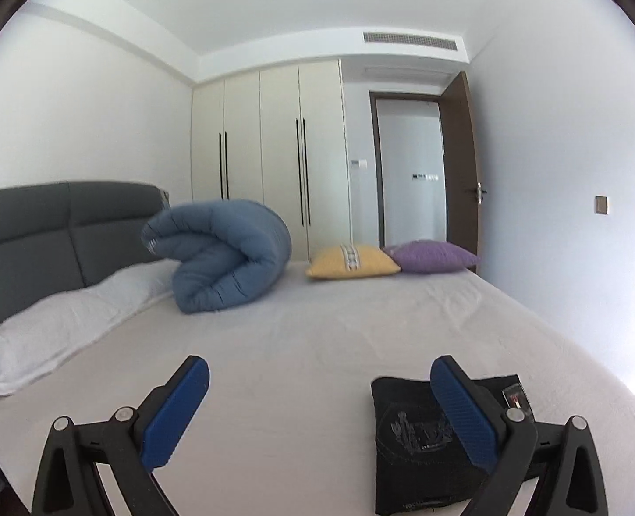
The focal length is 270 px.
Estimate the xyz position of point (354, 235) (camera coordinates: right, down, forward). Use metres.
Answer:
(0.400, -0.242, 2.863)

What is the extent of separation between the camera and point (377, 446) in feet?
0.88

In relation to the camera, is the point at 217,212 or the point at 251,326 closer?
the point at 251,326

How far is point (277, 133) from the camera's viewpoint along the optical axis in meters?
2.25

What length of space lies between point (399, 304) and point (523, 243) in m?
1.35

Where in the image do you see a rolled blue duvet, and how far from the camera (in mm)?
(222,255), 931 mm

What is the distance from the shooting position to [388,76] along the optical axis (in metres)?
2.29

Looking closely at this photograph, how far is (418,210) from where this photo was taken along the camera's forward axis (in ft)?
11.28

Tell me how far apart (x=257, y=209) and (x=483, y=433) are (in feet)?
3.86

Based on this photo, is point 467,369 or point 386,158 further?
point 386,158

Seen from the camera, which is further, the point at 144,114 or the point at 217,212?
the point at 144,114

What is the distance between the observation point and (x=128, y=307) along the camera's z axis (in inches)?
34.71

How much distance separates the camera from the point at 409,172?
3.32m

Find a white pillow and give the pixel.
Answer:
(65, 317)

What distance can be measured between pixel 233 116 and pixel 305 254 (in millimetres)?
1522

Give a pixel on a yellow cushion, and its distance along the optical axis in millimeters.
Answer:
(354, 262), 1145 millimeters

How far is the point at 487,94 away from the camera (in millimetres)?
1604

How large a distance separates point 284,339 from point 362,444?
376mm

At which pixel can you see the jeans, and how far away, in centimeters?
(415,453), 24.5 centimeters

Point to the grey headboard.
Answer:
[25, 229]

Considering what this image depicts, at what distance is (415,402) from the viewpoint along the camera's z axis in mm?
334

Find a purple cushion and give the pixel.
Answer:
(433, 258)

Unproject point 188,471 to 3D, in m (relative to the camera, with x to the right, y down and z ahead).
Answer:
(-0.176, 0.284, 0.242)
